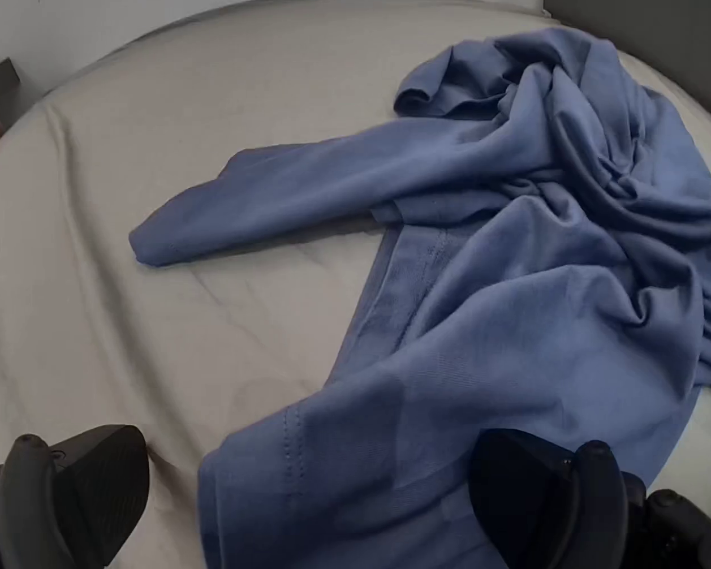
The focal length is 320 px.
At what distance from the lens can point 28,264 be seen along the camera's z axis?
0.141 m

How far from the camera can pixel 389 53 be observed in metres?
0.318

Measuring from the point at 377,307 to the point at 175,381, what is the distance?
84 mm

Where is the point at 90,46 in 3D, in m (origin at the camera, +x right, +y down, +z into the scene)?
(-0.976, -0.933, 0.704)

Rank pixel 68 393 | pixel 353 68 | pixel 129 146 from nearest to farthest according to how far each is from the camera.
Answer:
1. pixel 68 393
2. pixel 129 146
3. pixel 353 68

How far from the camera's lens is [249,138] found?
20.4 cm

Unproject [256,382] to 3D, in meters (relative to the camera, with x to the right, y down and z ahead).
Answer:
(-0.035, 0.036, 0.108)

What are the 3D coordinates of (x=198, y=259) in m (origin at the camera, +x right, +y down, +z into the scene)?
(-0.074, -0.012, 0.139)

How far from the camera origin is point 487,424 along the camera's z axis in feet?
0.297

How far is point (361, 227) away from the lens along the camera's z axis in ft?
0.480

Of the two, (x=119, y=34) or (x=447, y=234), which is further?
(x=119, y=34)

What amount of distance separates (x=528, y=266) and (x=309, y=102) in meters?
0.211

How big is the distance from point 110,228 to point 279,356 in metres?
0.142

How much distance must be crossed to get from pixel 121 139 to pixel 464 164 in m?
0.299

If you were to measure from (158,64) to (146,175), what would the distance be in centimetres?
44.2

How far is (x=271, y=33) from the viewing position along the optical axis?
17.19 inches

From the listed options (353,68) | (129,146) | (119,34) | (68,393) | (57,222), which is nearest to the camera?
(68,393)

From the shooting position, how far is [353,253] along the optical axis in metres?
0.139

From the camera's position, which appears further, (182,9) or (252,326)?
(182,9)

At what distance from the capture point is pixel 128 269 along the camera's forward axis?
0.452 feet

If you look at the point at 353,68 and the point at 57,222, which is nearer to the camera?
the point at 57,222

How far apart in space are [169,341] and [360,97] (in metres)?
0.232

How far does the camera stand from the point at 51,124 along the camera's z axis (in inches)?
12.96
